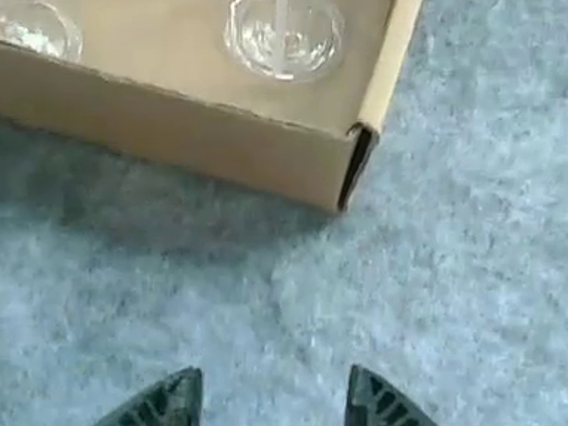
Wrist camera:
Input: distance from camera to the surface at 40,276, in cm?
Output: 17.1
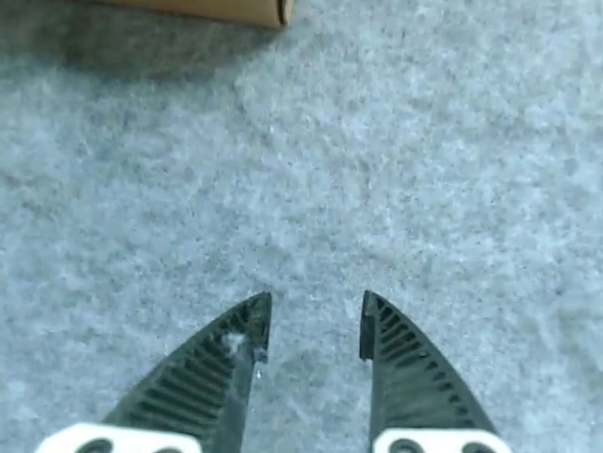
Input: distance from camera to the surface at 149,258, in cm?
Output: 13.7
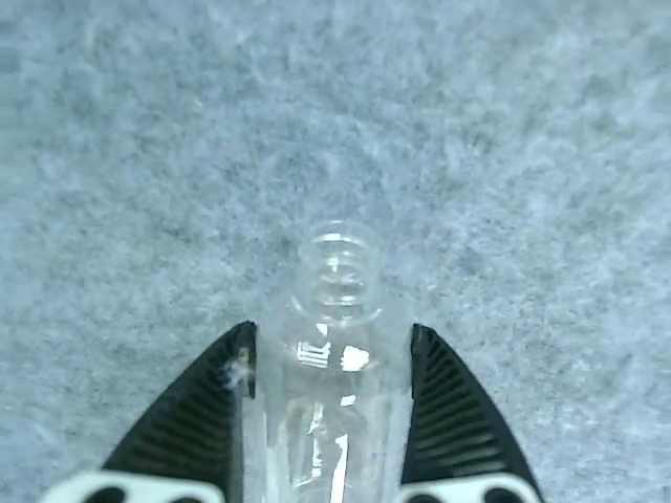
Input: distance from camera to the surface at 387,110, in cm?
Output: 10.9
